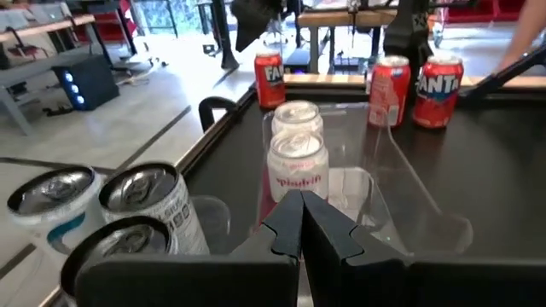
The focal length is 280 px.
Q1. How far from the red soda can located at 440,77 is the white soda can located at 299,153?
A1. 13.7 inches

